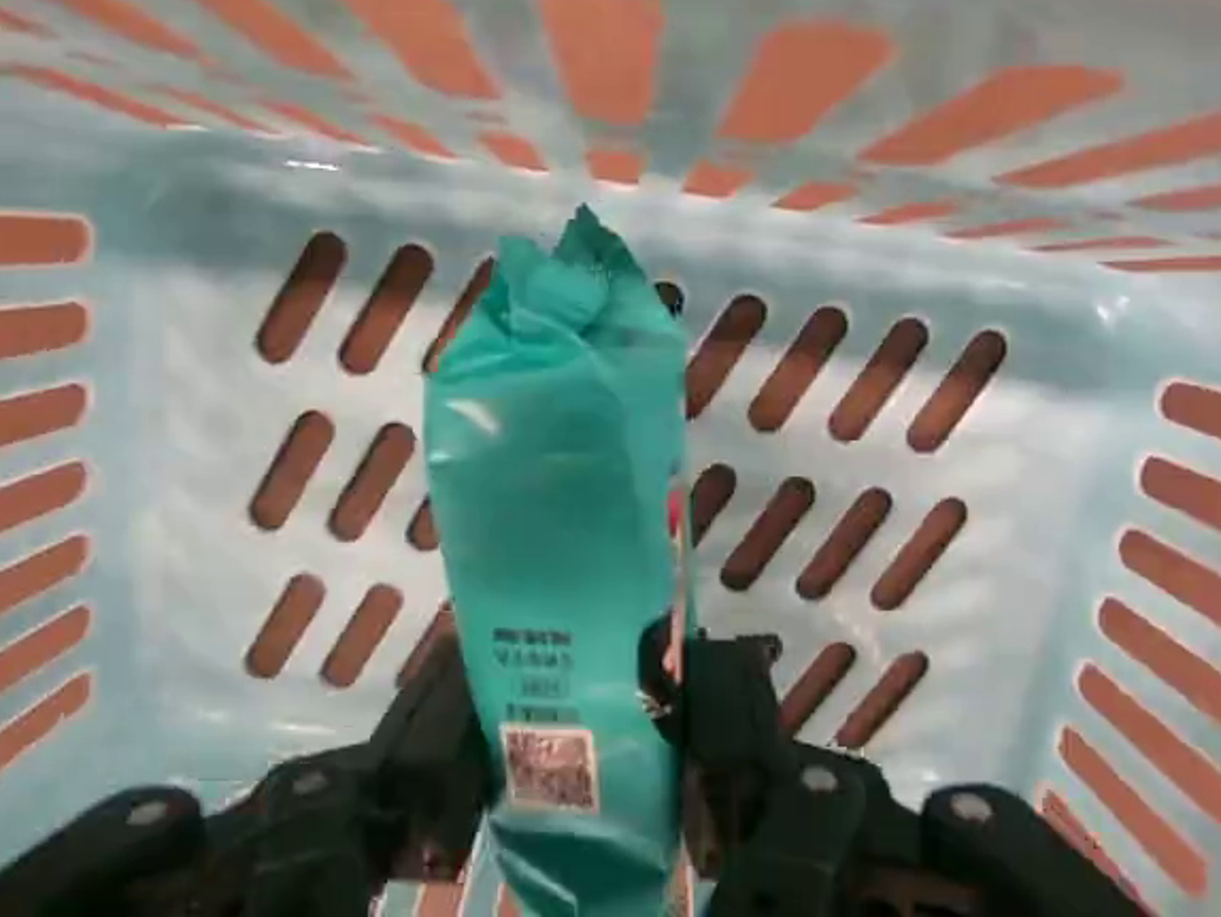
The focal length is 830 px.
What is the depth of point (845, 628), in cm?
23.8
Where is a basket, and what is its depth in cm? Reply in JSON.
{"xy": [962, 177], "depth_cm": 11.8}
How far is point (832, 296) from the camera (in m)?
0.21
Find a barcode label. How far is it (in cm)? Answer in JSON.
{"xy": [549, 758], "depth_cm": 10.9}
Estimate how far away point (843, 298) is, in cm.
21.5
